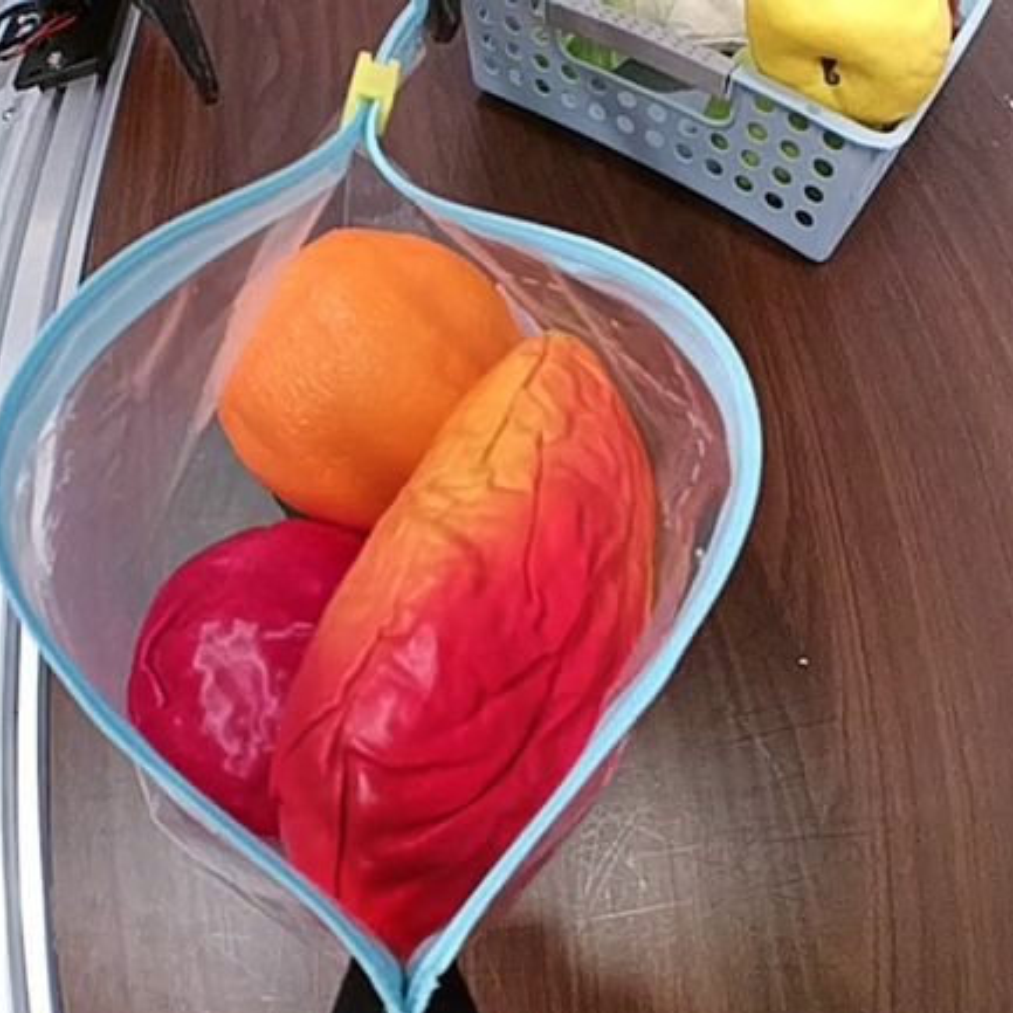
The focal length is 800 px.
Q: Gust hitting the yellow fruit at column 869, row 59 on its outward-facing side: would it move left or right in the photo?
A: Left.
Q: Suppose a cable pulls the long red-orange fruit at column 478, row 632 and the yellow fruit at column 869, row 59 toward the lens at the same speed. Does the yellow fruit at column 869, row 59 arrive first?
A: No.
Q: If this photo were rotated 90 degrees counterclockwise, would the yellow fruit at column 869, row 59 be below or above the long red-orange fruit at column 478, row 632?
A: Above.
